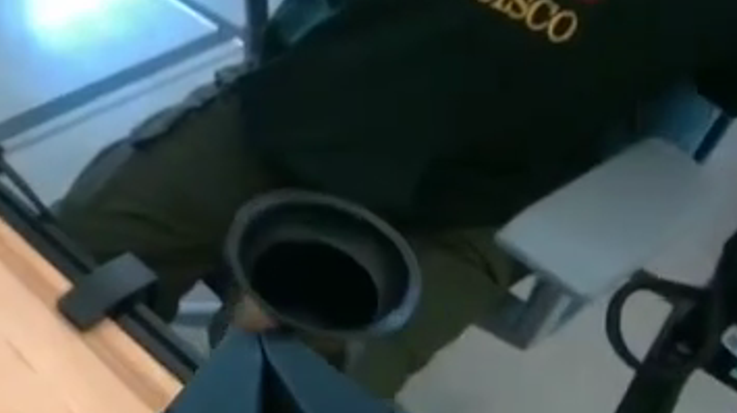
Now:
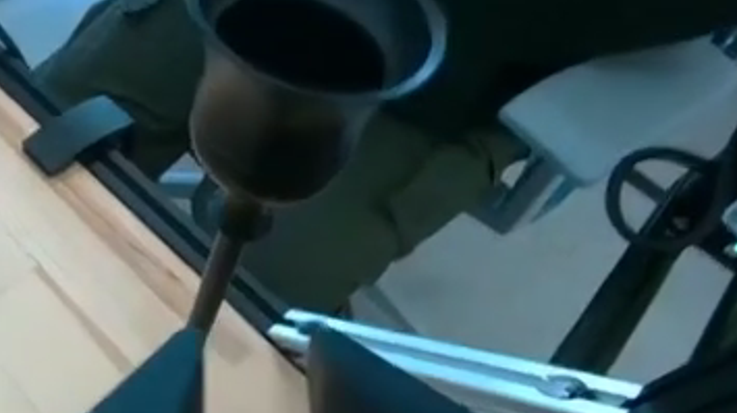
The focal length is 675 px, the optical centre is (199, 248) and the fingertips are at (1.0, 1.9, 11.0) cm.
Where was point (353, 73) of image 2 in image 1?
[354, 300]
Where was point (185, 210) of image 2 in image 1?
[204, 351]
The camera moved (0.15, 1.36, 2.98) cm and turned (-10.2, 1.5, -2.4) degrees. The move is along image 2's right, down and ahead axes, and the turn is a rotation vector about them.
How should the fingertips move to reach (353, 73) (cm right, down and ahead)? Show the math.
Match in image 1: (354, 300)
Lens distortion: small
Without the rotation = (354, 300) rotated by (10.2, -1.5, 2.4) degrees = (336, 186)
Parallax in y = 186 - 73 = 113 px
Pixels from centre = 186 - 248 = -62 px
Depth = (focal length × move down - pixels from centre × move ahead) / parallax = (675 × 1.36 - (-62) × 2.98) / 113 = (918 - (-184.76)) / 113 = 1102.76 / 113 = 9.8 cm
Right of the camera = (x - centre x) × depth / focal length = (353 - 199) × 9.8 / 675 = 2.2 cm
Down from the camera = (y - centre y) × depth / focal length = (73 - 248) × 9.8 / 675 = -2.5 cm
From the fingertips = (right, down, depth) - fingertips = (2.2, -2.5, 9.8) - (1.0, 1.9, 11.0) = (1.2, -4.4, -1.2) cm
Would closing now pinch that exact spot? no
